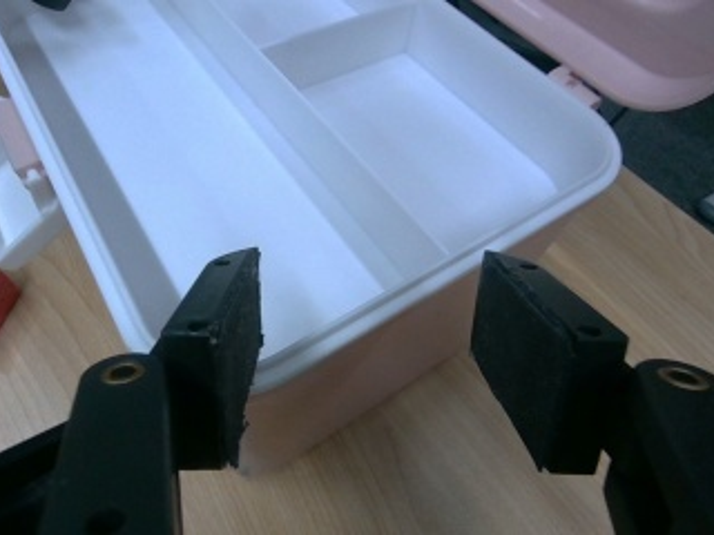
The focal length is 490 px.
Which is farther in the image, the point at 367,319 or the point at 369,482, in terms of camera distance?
the point at 369,482

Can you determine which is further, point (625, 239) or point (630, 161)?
point (630, 161)

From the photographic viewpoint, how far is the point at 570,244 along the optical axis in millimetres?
305

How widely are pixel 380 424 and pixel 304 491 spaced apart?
46 millimetres

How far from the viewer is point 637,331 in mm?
276

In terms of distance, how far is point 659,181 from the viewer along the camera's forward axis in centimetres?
125.0

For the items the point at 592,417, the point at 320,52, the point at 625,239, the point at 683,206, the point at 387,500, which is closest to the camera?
the point at 592,417

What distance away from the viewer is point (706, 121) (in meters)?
1.408

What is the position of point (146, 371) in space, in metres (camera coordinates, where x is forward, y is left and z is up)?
(0.066, 0.030, -0.015)

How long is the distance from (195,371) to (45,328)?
212 millimetres

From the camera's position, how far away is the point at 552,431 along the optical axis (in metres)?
0.077

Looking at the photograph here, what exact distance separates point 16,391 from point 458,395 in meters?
0.212

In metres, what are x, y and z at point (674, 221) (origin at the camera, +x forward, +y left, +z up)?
(0.326, -0.203, 0.029)

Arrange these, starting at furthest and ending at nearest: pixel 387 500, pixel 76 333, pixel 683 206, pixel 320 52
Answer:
pixel 683 206 > pixel 320 52 > pixel 76 333 > pixel 387 500

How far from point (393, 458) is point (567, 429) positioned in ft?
0.522

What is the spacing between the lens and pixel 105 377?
2.54 inches

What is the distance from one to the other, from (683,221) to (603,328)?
1.007 feet

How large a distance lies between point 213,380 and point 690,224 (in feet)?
1.147

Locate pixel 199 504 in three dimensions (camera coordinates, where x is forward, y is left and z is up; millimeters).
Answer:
(201, 67, -101)

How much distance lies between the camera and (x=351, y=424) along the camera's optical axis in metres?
0.227

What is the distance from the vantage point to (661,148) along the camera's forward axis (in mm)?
1323

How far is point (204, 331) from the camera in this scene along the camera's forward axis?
0.071 meters

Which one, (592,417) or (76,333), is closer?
(592,417)
